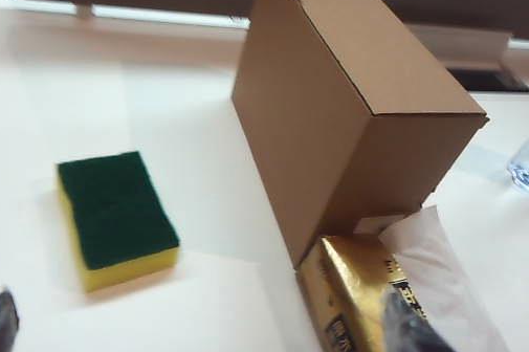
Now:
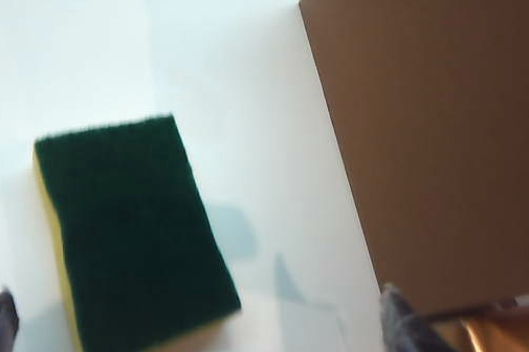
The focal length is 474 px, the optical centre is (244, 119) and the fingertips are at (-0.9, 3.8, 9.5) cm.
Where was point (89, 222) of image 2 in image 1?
[87, 201]
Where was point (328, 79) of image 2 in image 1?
[248, 131]
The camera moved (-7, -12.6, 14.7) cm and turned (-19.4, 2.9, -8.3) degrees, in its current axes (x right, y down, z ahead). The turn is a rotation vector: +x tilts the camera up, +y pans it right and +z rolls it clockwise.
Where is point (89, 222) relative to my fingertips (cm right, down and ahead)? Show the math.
Match in image 1: (87, 201)
Lens distortion: small
Corrected for the turn = (87, 201) rotated by (19.4, -2.9, 8.3) degrees = (60, 13)
Shift in y = 13 - 222 = -209 px
Pixels from centre = 13 - 119 = -106 px
Depth = (focal length * move down - pixels from centre * move ahead) / shift = (474 * (-12.6) - (-106) * 14.7) / (-209) = (-5972.4 - (-1558.2)) / (-209) = -4414.2 / (-209) = 21.1 cm
Right of the camera = (x - centre x) * depth / focal length = (89 - 244) * 21.1 / 474 = -6.9 cm
Down from the camera = (y - centre y) * depth / focal length = (222 - 119) * 21.1 / 474 = 4.6 cm
Offset = (right, down, depth) - fingertips = (-6.9, 4.6, 21.1) - (-0.9, 3.8, 9.5) = (-6.0, 0.8, 11.6) cm
Would closing now pinch that exact spot? no
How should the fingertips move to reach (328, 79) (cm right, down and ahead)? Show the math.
Match in image 1: (248, 131)
Lens distortion: small
Corrected for the turn = (248, 131) rotated by (19.4, -2.9, 8.3) degrees = (234, -35)
Shift in y = -35 - 79 = -114 px
Pixels from centre = -35 - 119 = -154 px
Depth = (focal length * move down - pixels from centre * move ahead) / shift = (474 * (-12.6) - (-154) * 14.7) / (-114) = (-5972.4 - (-2263.8)) / (-114) = -3708.6 / (-114) = 32.5 cm
Right of the camera = (x - centre x) * depth / focal length = (328 - 244) * 32.5 / 474 = 5.8 cm
Down from the camera = (y - centre y) * depth / focal length = (79 - 119) * 32.5 / 474 = -2.7 cm
Offset = (right, down, depth) - fingertips = (5.8, -2.7, 32.5) - (-0.9, 3.8, 9.5) = (6.7, -6.5, 23.0) cm
Would closing now pinch that exact spot? no
